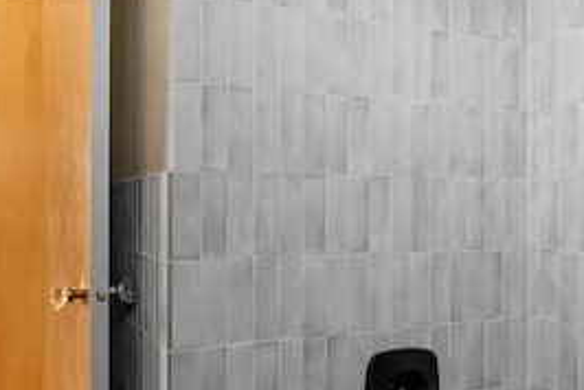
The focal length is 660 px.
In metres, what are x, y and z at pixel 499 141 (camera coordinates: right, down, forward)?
(0.45, -0.12, 1.48)

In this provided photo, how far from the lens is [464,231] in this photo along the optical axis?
1433 mm

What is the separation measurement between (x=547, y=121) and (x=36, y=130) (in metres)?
2.59

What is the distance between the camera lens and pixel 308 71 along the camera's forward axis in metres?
1.26

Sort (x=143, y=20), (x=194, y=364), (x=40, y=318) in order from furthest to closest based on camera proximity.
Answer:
(x=40, y=318), (x=143, y=20), (x=194, y=364)

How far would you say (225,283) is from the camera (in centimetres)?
119

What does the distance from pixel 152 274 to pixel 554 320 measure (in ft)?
2.82

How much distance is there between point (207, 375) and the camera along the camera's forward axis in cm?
117

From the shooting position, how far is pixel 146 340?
129 cm

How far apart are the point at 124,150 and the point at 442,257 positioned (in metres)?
0.77

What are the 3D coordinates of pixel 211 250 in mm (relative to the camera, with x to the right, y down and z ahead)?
(-147, 100, 1177)

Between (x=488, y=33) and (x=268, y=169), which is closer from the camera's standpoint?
(x=268, y=169)

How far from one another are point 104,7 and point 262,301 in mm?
638

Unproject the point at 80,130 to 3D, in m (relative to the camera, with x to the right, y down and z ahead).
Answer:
(-0.45, -0.14, 1.37)

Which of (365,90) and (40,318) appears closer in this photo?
(365,90)

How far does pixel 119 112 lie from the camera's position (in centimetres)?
162

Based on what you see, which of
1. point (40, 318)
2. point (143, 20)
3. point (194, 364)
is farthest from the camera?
point (40, 318)

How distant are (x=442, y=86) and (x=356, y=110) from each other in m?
0.22

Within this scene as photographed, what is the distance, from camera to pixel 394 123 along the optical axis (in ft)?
4.41

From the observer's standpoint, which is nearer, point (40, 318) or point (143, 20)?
point (143, 20)

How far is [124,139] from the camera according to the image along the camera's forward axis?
5.12ft

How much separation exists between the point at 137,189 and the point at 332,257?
430 mm

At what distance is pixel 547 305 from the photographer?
146cm
